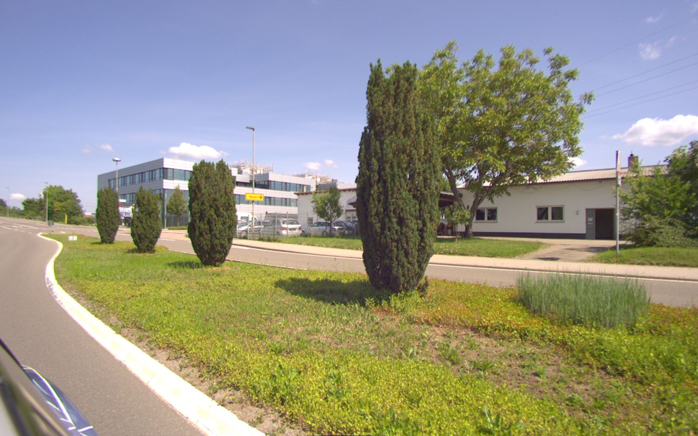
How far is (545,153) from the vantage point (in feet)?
66.6

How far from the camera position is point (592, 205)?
25.6m

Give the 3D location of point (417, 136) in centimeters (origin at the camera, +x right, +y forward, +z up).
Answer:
(115, 567, 123)

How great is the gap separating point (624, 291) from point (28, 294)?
448 inches

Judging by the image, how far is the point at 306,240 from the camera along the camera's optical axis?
22.3 meters

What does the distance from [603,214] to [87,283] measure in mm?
34989

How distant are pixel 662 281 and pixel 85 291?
13.1 meters

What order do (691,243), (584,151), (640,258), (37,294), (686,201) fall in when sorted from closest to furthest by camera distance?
(37,294), (640,258), (691,243), (686,201), (584,151)

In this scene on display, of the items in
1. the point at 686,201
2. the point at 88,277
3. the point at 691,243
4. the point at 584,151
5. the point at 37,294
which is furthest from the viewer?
the point at 584,151

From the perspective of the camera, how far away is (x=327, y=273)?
429 inches

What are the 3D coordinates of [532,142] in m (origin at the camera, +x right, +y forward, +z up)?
(10.31, 19.81, 3.92)

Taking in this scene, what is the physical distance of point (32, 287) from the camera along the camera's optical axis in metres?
8.92

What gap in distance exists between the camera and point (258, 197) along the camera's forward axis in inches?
1081

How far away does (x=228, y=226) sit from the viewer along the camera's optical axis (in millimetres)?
10747

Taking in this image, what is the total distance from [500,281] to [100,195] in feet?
70.6

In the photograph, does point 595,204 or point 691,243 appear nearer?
point 691,243

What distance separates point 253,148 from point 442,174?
2329cm

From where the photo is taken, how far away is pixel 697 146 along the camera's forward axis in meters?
14.8

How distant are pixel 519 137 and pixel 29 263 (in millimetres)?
22018

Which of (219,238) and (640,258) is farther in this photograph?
(640,258)

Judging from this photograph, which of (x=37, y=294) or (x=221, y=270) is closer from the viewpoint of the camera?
(x=37, y=294)

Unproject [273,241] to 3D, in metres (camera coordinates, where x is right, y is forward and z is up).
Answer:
(-4.69, 24.45, -1.60)

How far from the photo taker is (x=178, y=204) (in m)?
58.4
